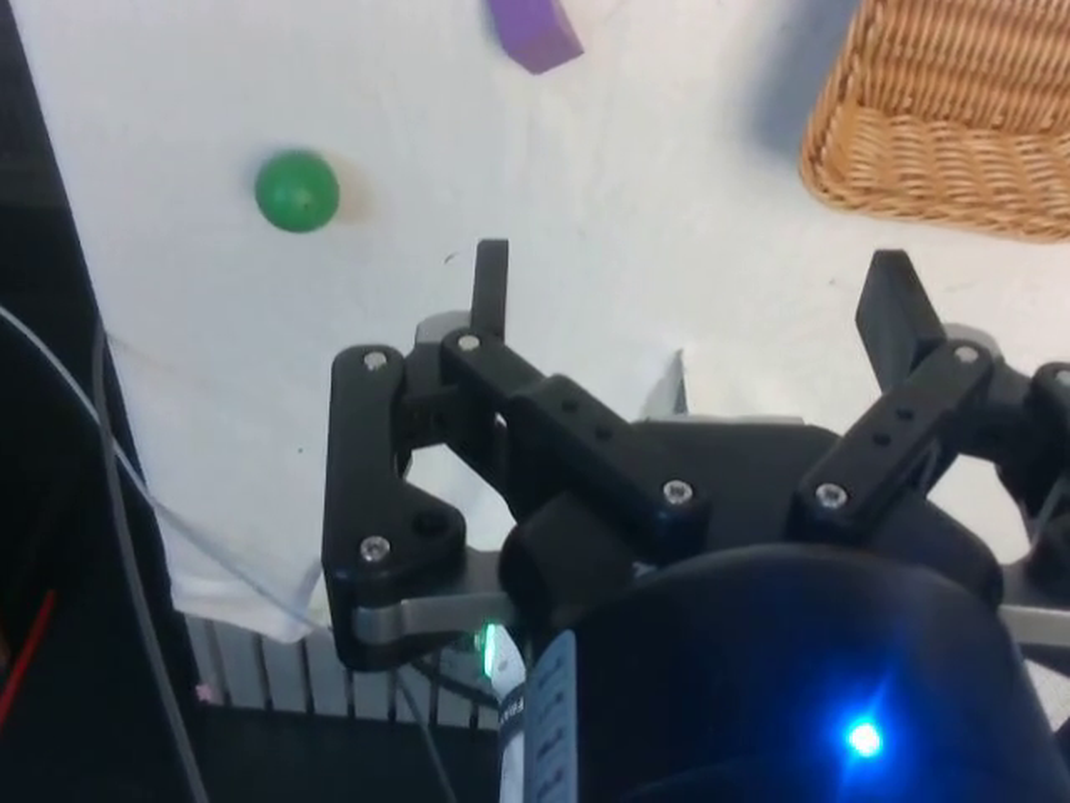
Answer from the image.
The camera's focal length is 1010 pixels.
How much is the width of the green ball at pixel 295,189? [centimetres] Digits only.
4.4
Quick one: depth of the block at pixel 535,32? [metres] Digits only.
0.472
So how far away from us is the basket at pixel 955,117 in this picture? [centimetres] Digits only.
51.5
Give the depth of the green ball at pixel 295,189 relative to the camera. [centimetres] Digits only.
53.5
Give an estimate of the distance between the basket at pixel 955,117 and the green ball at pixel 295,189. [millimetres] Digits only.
339
